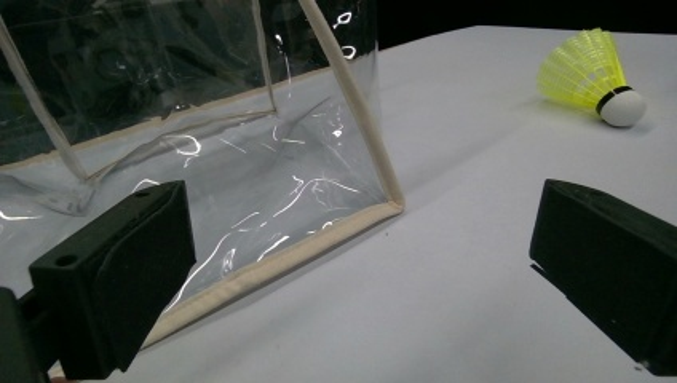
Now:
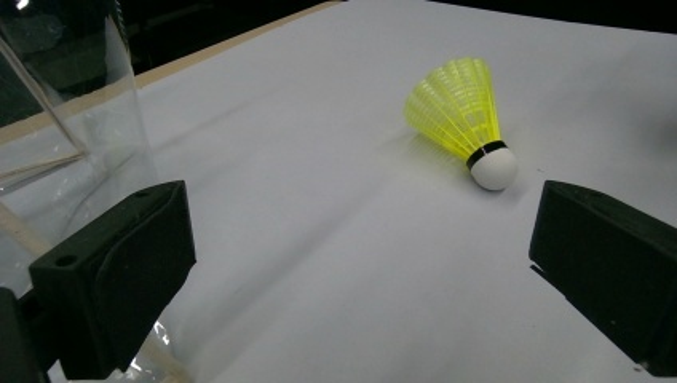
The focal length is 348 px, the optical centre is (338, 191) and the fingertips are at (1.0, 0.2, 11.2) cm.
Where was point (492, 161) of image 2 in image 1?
[621, 99]
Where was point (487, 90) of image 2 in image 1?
[614, 51]
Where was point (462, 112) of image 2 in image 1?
[594, 67]
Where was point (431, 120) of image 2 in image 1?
[564, 77]
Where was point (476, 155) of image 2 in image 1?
[606, 97]
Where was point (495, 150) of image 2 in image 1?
[624, 91]
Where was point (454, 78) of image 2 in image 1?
[586, 43]
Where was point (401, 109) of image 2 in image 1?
[536, 74]
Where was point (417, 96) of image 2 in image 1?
[552, 60]
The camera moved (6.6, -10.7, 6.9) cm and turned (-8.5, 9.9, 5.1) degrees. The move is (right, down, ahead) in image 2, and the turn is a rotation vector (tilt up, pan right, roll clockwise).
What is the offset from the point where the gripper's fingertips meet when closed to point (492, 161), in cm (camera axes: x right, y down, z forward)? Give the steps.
In image 1: (621, 99)
Lens distortion: small
Without the rotation = (621, 99) rotated by (8.5, -9.9, -5.1) degrees = (534, 34)
Disparity in y = 34 - 161 = -127 px
Pixels from centre = 34 - 191 = -157 px
Depth = (focal length * move down - pixels from centre * move ahead) / disparity = (348 * (-10.7) - (-157) * 6.9) / (-127) = (-3723.6 - (-1083.3)) / (-127) = -2640.3 / (-127) = 20.8 cm
Right of the camera = (x - centre x) * depth / focal length = (492 - 338) * 20.8 / 348 = 9.2 cm
Down from the camera = (y - centre y) * depth / focal length = (161 - 191) * 20.8 / 348 = -1.8 cm
From the fingertips = (right, down, depth) - fingertips = (9.2, -1.8, 20.8) - (1.0, 0.2, 11.2) = (8.2, -2.0, 9.6) cm
Would closing now pinch that exact spot? no
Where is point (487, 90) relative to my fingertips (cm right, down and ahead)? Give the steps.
In image 1: (614, 51)
Lens distortion: small
Without the rotation = (614, 51) rotated by (8.5, -9.9, -5.1) degrees = (528, -14)
Disparity in y = -14 - 90 = -104 px
Pixels from centre = -14 - 191 = -205 px
Depth = (focal length * move down - pixels from centre * move ahead) / disparity = (348 * (-10.7) - (-205) * 6.9) / (-104) = (-3723.6 - (-1414.5)) / (-104) = -2309.1 / (-104) = 22.2 cm
Right of the camera = (x - centre x) * depth / focal length = (487 - 338) * 22.2 / 348 = 9.5 cm
Down from the camera = (y - centre y) * depth / focal length = (90 - 191) * 22.2 / 348 = -6.4 cm
From the fingertips = (right, down, depth) - fingertips = (9.5, -6.4, 22.2) - (1.0, 0.2, 11.2) = (8.5, -6.6, 11.0) cm
Would closing now pinch that exact spot? no
